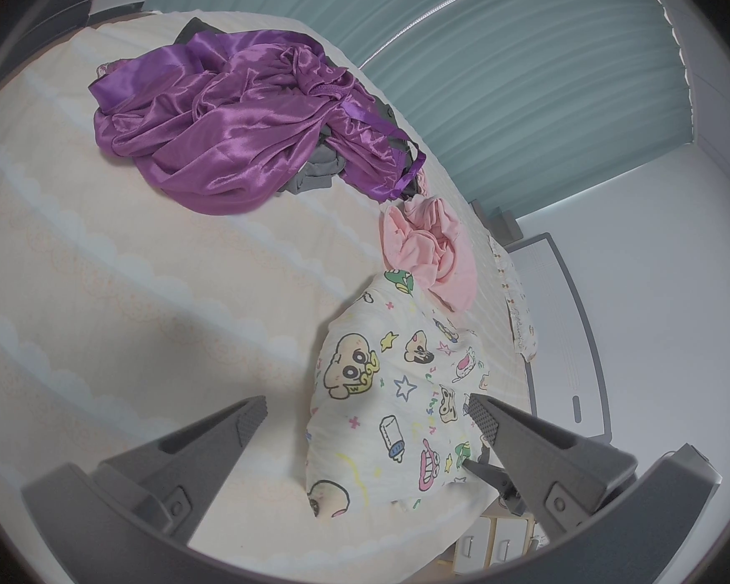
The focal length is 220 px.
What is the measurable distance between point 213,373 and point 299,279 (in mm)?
99

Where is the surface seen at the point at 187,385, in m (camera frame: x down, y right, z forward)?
(0.053, -0.101, 0.095)

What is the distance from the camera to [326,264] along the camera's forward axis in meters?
0.21

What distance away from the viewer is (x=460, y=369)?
260 mm

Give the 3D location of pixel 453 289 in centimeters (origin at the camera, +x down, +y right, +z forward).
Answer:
(-0.4, 15.3, 36.0)

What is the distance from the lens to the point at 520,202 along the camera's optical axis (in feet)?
4.92

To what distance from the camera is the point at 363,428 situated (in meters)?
0.12

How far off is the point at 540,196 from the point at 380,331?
206.0 centimetres

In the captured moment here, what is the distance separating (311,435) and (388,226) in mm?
264

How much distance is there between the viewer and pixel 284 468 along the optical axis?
114 millimetres

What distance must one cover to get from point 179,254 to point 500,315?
3.321ft

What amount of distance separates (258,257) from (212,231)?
0.04 meters

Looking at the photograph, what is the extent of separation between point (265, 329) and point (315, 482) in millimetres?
104

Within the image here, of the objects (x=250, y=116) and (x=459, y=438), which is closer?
(x=250, y=116)

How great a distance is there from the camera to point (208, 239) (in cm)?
13.1

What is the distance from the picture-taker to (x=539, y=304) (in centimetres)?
120.0

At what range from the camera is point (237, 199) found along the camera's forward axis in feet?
0.44

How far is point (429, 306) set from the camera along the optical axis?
0.853 ft

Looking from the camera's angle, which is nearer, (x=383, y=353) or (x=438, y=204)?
(x=383, y=353)

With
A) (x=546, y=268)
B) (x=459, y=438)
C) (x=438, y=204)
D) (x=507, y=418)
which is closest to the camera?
(x=507, y=418)

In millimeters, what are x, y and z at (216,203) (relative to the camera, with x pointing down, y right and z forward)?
(-63, -105, 128)

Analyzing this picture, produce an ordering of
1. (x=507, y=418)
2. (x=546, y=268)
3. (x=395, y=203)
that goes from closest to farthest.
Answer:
(x=507, y=418), (x=395, y=203), (x=546, y=268)
